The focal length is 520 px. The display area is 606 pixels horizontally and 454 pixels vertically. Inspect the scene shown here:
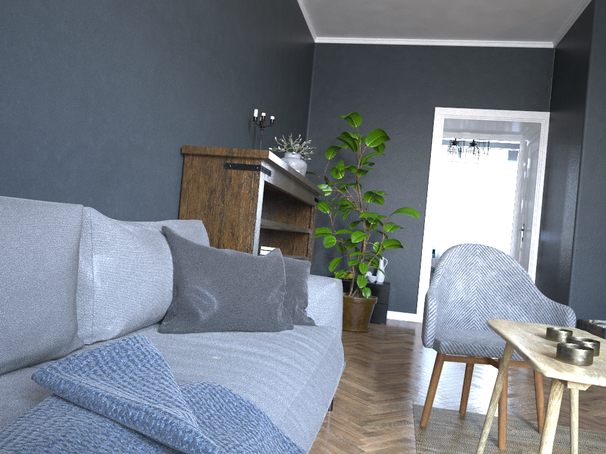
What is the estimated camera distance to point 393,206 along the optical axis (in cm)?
563

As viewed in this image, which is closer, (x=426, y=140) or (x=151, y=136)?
(x=151, y=136)

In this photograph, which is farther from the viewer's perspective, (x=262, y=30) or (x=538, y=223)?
(x=538, y=223)

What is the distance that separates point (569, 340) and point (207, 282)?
1.04 m

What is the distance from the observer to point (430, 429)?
2215mm

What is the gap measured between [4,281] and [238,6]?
2.78 m

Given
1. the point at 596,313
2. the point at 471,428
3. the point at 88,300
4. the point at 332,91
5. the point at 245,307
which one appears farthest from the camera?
the point at 332,91

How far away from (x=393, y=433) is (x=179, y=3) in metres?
2.17

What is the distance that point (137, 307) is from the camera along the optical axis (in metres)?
1.53

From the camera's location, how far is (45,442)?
2.22 feet

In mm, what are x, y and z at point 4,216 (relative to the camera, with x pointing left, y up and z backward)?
(623, 40, -1095)

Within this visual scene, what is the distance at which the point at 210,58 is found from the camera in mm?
2939

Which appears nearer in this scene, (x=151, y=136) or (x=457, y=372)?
(x=151, y=136)

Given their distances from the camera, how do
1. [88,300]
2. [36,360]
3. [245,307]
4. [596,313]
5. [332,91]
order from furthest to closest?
[332,91] → [596,313] → [245,307] → [88,300] → [36,360]

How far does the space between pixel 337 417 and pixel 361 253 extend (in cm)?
227

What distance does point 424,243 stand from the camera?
552 cm

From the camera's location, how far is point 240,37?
3.39 metres

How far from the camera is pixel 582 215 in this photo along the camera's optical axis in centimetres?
423

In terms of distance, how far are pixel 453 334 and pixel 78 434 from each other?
1.75 m

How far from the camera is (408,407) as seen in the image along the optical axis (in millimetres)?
2514

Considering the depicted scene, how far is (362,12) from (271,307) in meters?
4.11

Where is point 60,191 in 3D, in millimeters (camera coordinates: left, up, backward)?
(813, 148, -1760)

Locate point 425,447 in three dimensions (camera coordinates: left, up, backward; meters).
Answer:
(-0.47, -0.81, -2.01)
